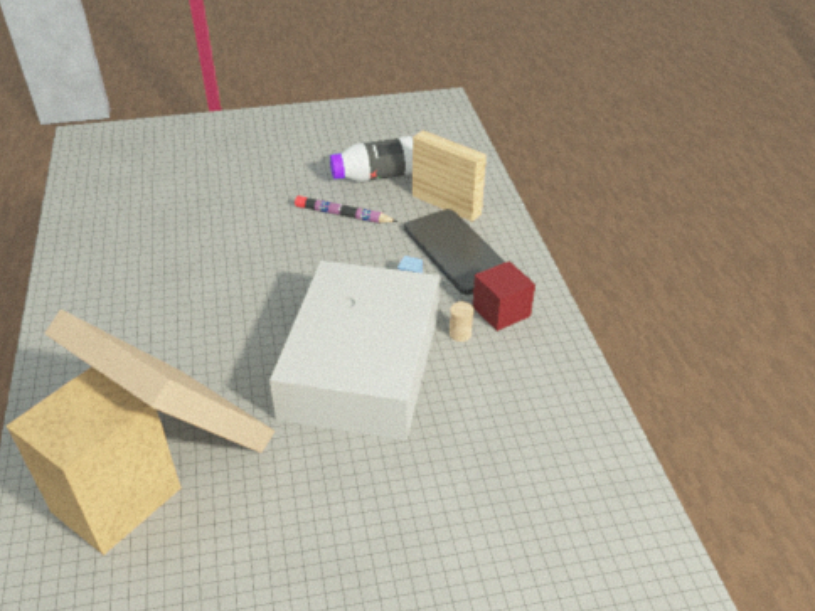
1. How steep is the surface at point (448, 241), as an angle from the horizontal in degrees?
0°.
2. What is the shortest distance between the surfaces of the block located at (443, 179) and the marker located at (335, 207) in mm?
60 mm.
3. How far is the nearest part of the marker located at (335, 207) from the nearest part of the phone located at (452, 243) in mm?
9 mm.
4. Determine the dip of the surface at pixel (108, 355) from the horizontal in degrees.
31°.
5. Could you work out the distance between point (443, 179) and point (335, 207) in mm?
132 mm.
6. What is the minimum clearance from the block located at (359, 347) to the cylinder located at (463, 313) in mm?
16 mm.
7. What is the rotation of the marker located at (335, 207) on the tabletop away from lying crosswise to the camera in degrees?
18°.
